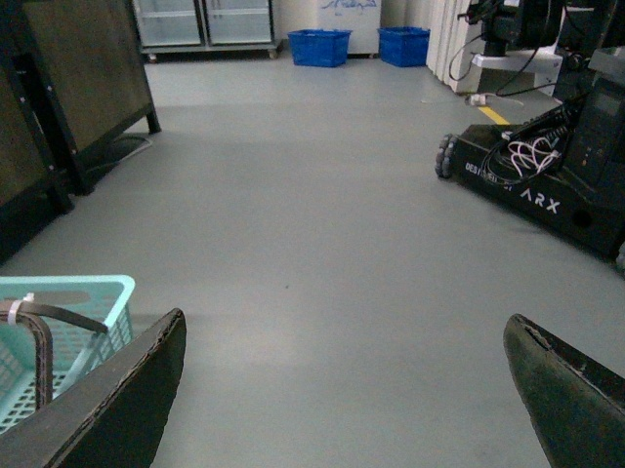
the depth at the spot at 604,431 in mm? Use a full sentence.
Judging by eye, the spot at 604,431 is 70 mm from the camera.
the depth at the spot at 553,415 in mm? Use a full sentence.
Judging by eye, the spot at 553,415 is 81 mm from the camera.
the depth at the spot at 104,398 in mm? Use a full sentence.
Judging by eye, the spot at 104,398 is 67 mm from the camera.
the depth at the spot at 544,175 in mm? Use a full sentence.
Judging by eye, the spot at 544,175 is 1029 mm from the camera.
